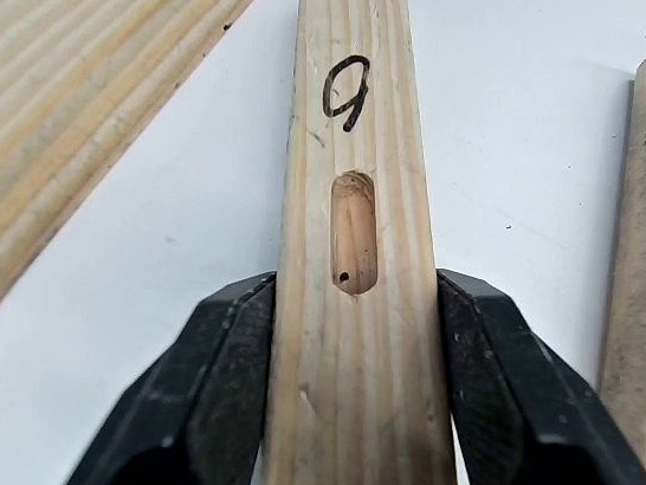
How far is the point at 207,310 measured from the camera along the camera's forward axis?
7.2cm

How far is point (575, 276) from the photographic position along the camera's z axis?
0.10m

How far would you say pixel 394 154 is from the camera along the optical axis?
0.10m

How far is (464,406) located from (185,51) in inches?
6.00

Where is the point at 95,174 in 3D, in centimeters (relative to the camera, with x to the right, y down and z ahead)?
(-7.4, -2.2, 12.6)

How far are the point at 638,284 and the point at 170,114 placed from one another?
158mm

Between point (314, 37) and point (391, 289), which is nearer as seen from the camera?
point (391, 289)

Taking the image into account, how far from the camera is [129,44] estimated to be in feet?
0.45

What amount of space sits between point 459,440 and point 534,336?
0.03 meters

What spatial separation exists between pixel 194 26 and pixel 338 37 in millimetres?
61

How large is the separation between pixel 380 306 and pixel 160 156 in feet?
0.31

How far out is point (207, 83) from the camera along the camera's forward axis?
0.14 meters

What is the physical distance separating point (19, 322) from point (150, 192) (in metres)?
0.05

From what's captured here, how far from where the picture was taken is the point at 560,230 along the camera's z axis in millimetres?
108

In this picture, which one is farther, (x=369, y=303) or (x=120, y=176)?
(x=120, y=176)

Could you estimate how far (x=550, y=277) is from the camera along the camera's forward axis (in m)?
0.10

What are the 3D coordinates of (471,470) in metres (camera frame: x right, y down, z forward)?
(0.029, 0.045, 0.066)

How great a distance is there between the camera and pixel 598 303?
96 millimetres

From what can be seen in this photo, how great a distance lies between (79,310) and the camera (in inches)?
4.12

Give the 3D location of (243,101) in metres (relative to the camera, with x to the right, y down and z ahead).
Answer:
(-0.029, -0.051, 0.139)
